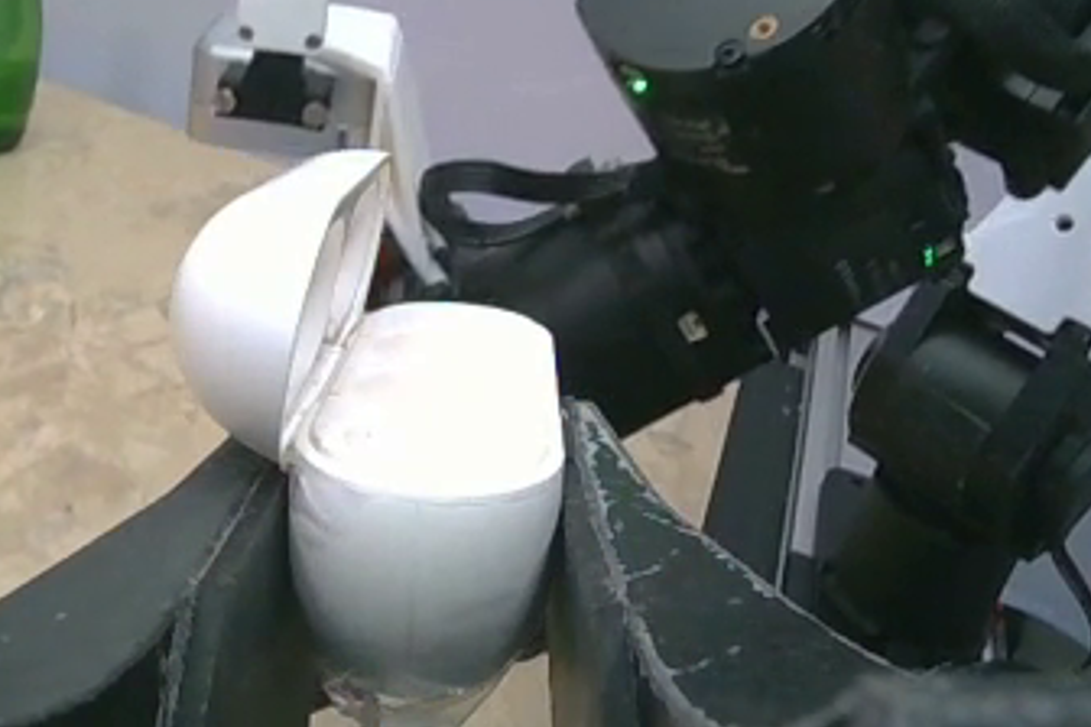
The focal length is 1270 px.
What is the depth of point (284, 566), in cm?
10.7
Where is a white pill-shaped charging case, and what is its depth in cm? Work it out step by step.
Position in the image: (407, 417)
Edge pixels: (279, 175), (514, 653)
Span in pixels = sqrt((514 - 279)^2 + (653 - 175)^2) = 533 px
Physical span: about 4.7 cm
Depth = focal length * physical span / span in pixels = 1270 * 4.7 / 533 = 11.2 cm
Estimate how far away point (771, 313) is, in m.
0.287
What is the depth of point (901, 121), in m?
0.255
